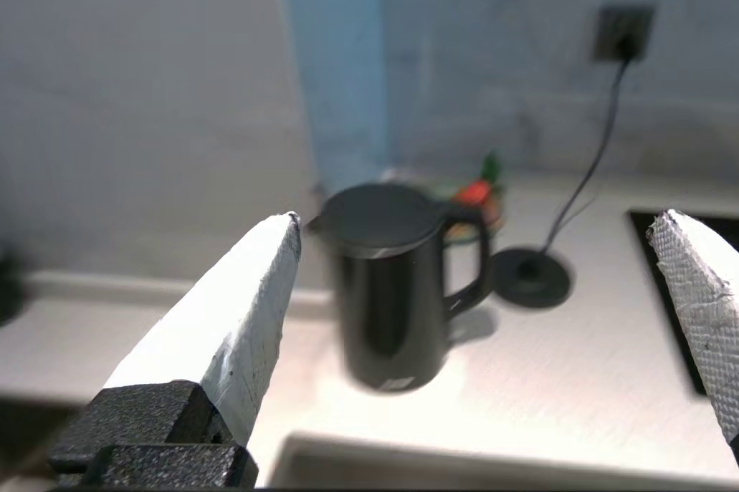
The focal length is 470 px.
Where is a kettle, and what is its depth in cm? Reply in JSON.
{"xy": [392, 288], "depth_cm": 47.5}
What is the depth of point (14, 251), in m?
0.66
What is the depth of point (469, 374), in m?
0.60
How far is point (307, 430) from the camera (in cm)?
52.8
